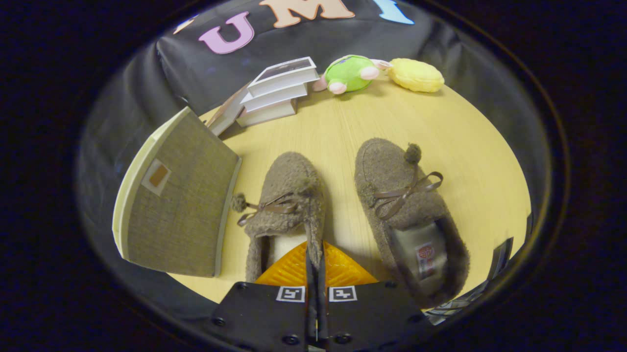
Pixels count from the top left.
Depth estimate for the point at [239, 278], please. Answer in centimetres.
18.8 centimetres
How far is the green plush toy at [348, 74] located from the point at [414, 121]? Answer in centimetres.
19.5 centimetres
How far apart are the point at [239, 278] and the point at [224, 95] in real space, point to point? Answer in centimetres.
96.5 centimetres
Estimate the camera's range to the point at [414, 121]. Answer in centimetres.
26.8 centimetres
